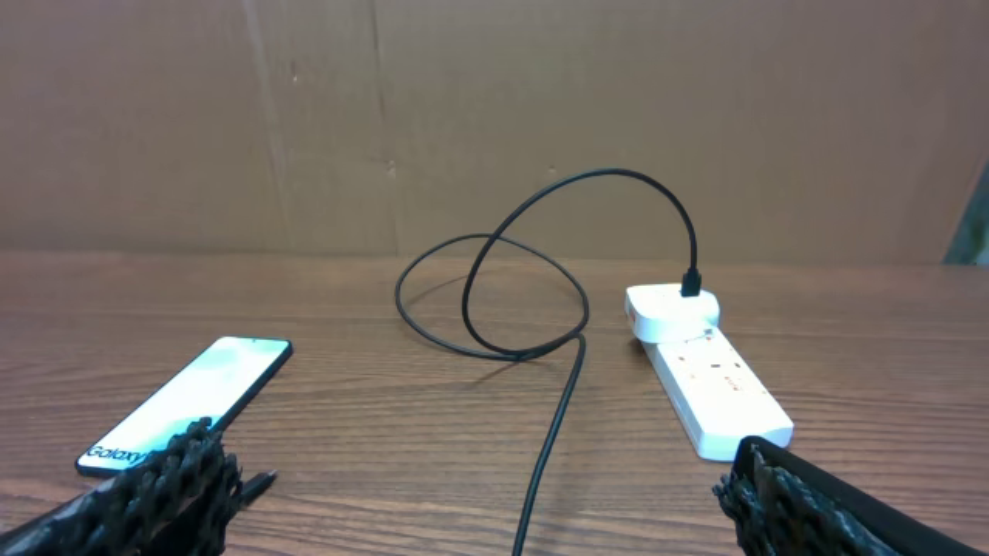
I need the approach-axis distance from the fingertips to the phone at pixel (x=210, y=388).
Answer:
24.8 cm or so.
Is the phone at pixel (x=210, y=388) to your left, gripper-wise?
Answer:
Yes
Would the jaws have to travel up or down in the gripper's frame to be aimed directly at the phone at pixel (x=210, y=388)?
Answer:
Move the gripper down.
